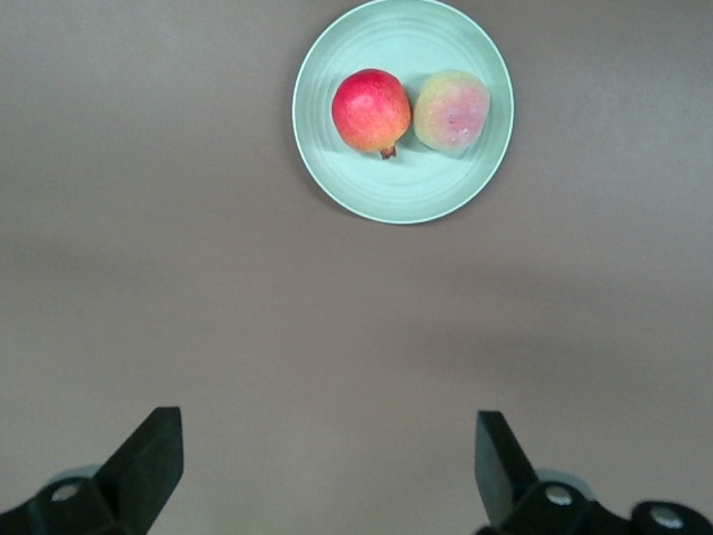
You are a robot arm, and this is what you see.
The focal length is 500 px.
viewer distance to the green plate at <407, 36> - 51 cm
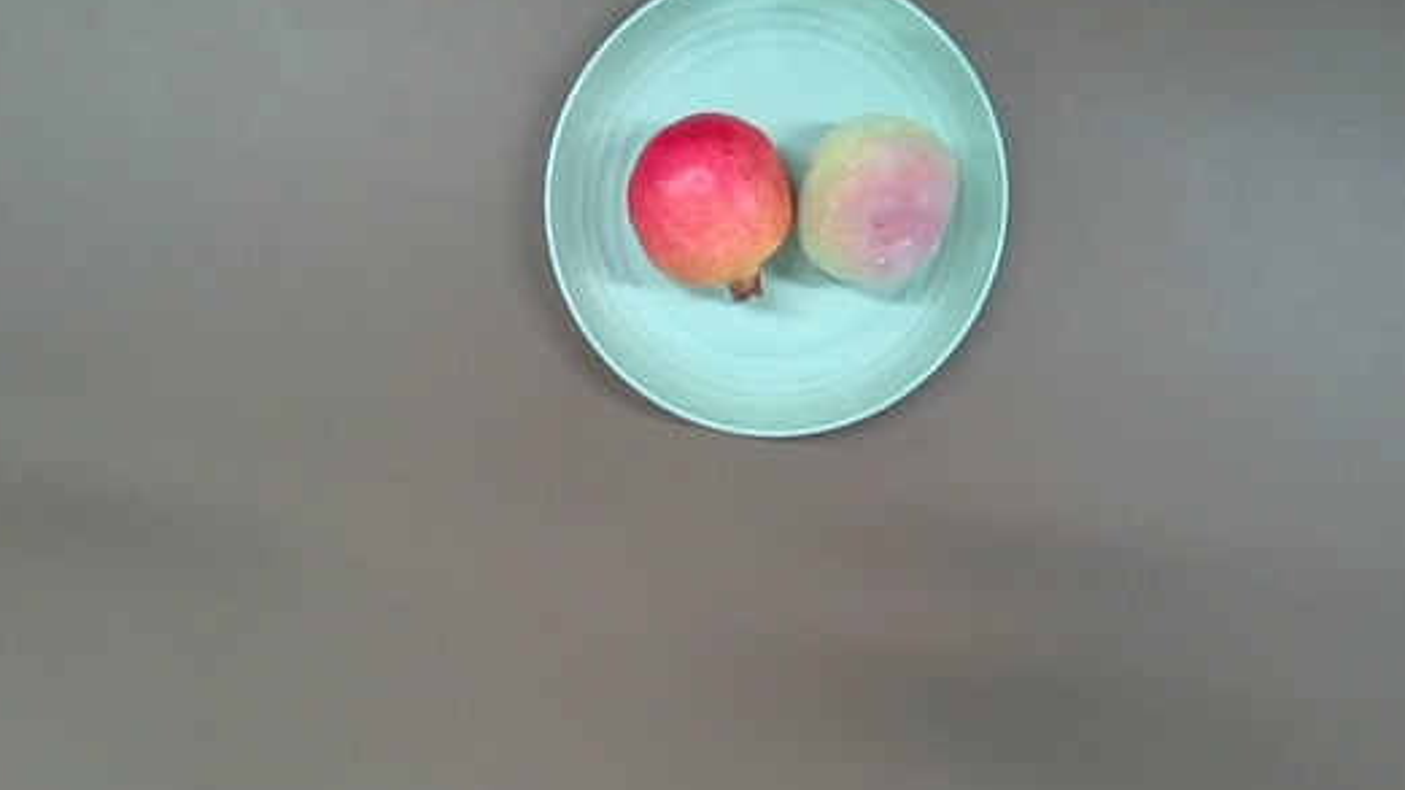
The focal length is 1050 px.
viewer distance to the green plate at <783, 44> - 51 cm
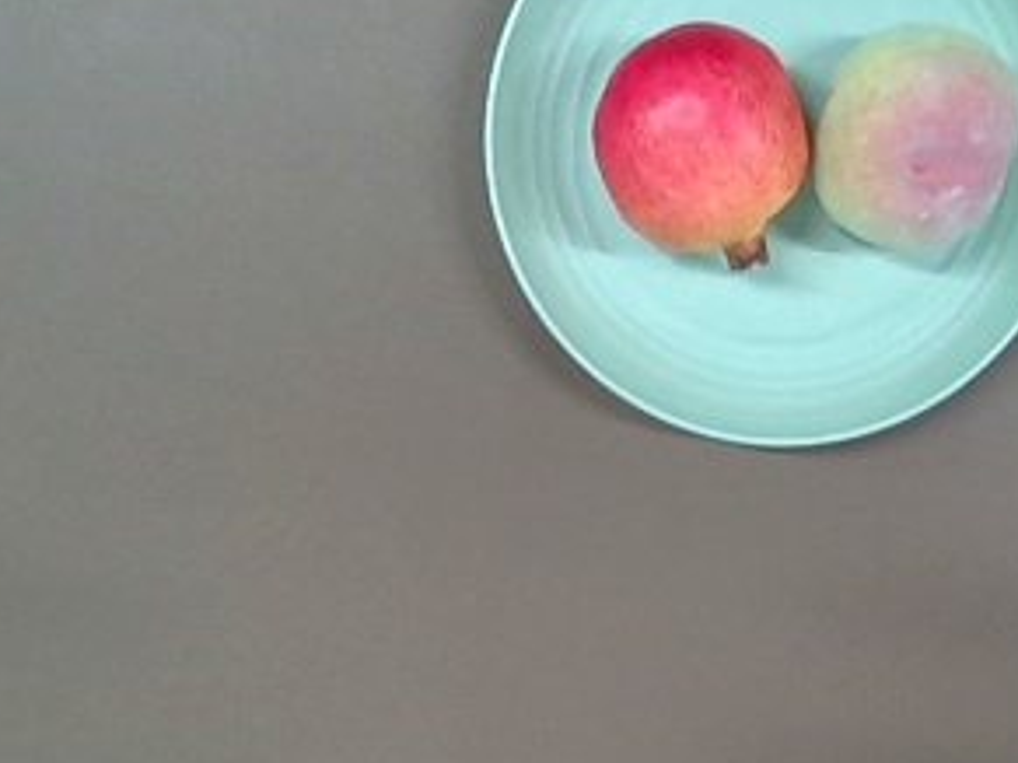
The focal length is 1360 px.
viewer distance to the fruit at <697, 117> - 45 cm
